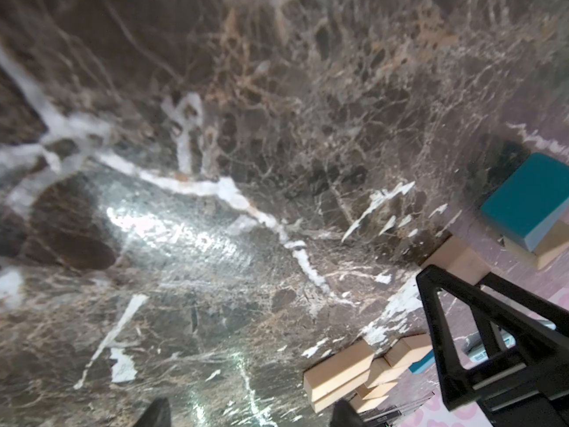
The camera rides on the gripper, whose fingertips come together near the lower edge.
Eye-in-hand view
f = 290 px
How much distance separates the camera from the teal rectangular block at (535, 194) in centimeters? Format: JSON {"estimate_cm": 17.0}
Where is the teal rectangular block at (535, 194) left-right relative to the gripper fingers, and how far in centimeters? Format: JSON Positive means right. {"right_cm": 16.6}
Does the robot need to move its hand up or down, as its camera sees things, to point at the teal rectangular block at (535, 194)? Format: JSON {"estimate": "up"}
